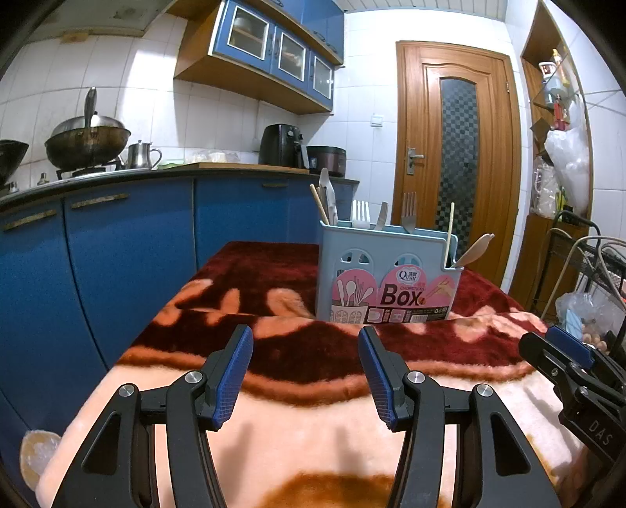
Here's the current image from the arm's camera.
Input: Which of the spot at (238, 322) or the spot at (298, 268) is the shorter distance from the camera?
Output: The spot at (238, 322).
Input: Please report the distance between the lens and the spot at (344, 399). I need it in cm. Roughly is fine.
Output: 17 centimeters.
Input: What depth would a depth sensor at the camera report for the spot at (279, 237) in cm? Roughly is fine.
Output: 103 centimeters.
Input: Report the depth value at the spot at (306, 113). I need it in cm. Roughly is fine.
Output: 160 centimeters.
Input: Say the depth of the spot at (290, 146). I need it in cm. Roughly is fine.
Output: 120 centimeters.
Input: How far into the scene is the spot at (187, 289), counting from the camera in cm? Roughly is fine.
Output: 32 centimeters.
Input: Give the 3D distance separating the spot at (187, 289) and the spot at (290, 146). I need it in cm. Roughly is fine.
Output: 112 centimeters.
